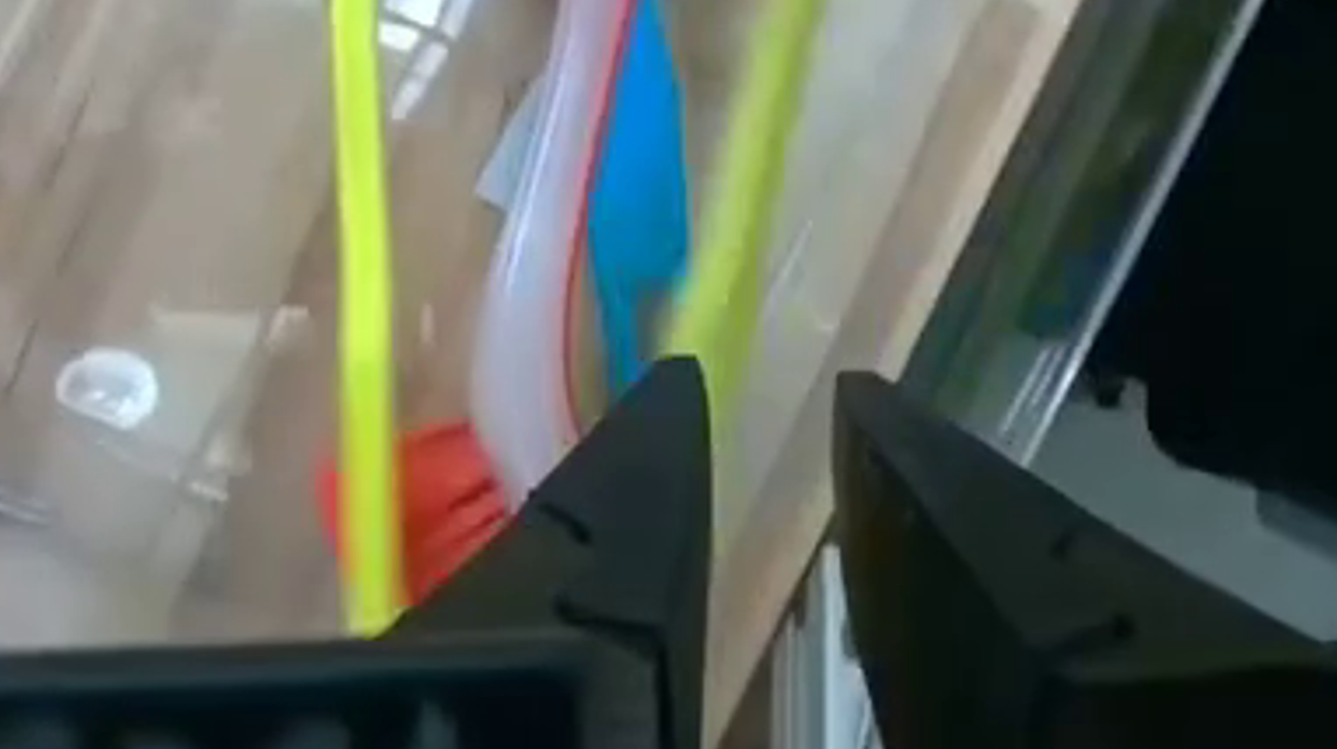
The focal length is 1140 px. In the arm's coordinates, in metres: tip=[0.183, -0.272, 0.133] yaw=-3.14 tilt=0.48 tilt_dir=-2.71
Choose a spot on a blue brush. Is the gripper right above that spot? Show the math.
Blue brush: at (638, 201)
Where the gripper would land: (516, 257)
Offset right in the picture ≈ 0.026 m
Offset up in the picture ≈ 0.006 m
Picture right, in the arm's axes = (cos(yaw), sin(yaw)) = (cos(-3.14), sin(-3.14)) = (-1.000, -0.002)
Picture up, in the arm's axes = (-sin(yaw), cos(yaw)) = (0.002, -1.000)
Move = offset right × picture right + offset up × picture up = 0.026 × (-1.000, -0.002) + 0.006 × (0.002, -1.000) = (-0.026, -0.006) m
Goal = tip + move = (0.183, -0.272) + (-0.026, -0.006) = (0.157, -0.278) m
Length of the move = √((-0.026)² + (-0.006)²) = 0.027 m
Lined up (within 0.02 m)? 0.027 ≥ 0.02, so no
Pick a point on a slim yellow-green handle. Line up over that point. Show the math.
Slim yellow-green handle: at (722, 299)
Where the gripper would land: (516, 257)
Offset right in the picture ≈ 0.045 m
Offset up in the picture ≈ -0.015 m
Picture right, in the arm's axes = (cos(yaw), sin(yaw)) = (cos(-3.14), sin(-3.14)) = (-1.000, -0.002)
Picture up, in the arm's axes = (-sin(yaw), cos(yaw)) = (0.002, -1.000)
Move = offset right × picture right + offset up × picture up = 0.045 × (-1.000, -0.002) + (-0.015) × (0.002, -1.000) = (-0.045, 0.015) m
Goal = tip + move = (0.183, -0.272) + (-0.045, 0.015) = (0.138, -0.257) m
Length of the move = √((-0.045)² + 0.015²) = 0.047 m
Lined up already (within 0.02 m)? 0.047 ≥ 0.02, so no
